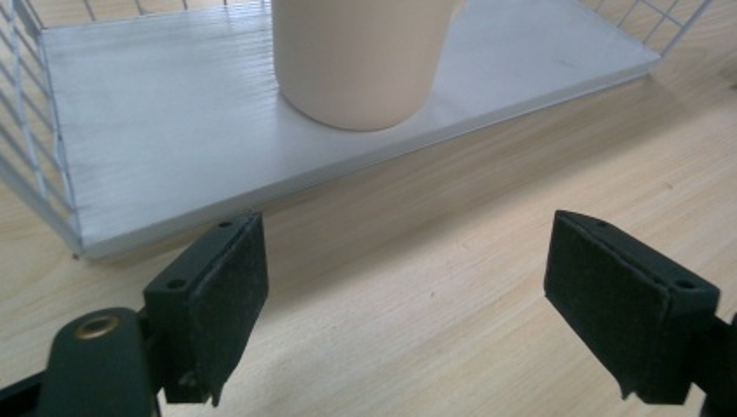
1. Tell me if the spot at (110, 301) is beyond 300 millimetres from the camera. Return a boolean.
false
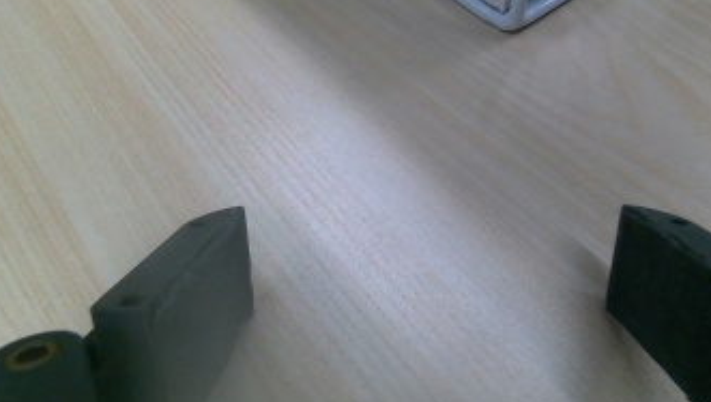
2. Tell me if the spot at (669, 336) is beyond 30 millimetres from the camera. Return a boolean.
true
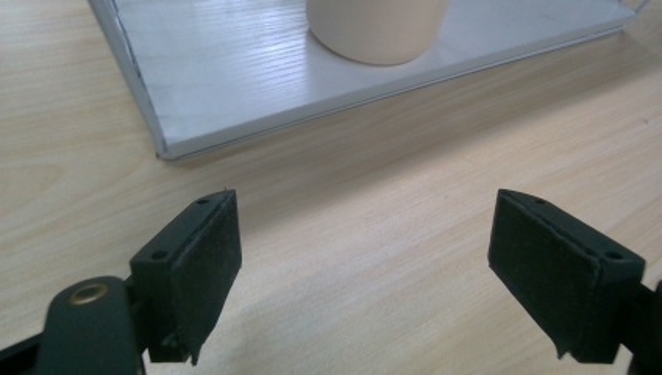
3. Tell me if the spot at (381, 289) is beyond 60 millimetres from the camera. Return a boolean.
true
